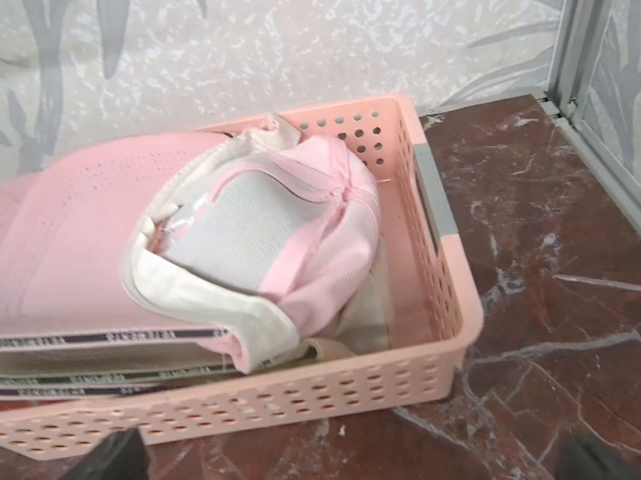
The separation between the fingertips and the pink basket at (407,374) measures 15.1 centimetres.
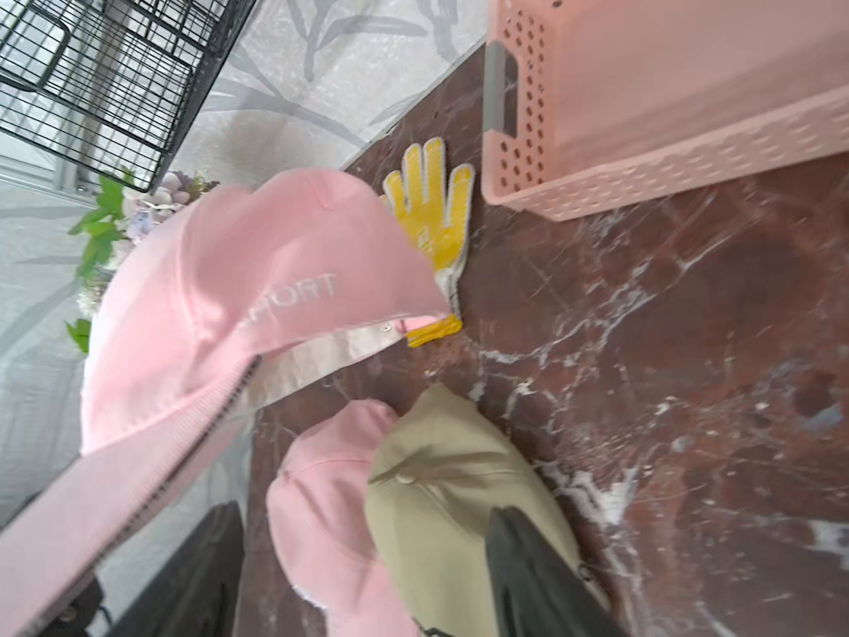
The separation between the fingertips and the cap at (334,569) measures 37.4 centimetres.
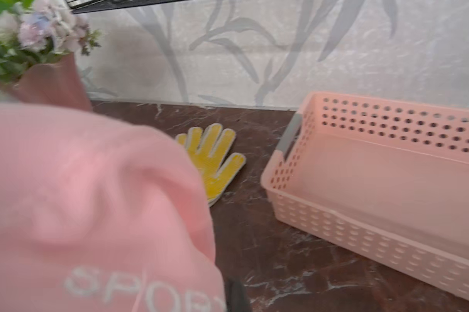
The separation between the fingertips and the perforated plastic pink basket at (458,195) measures 40.3 centimetres.
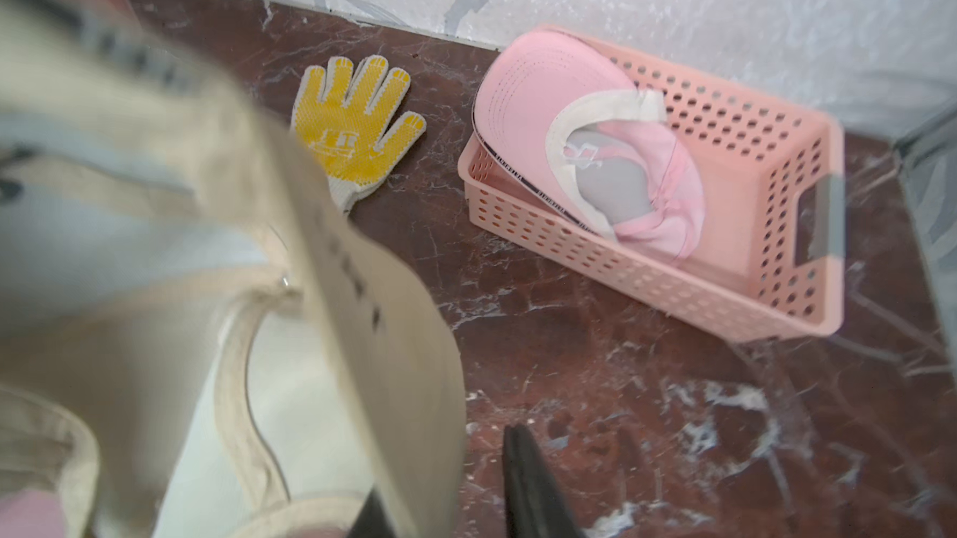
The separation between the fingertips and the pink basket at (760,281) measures 35.6 centimetres.
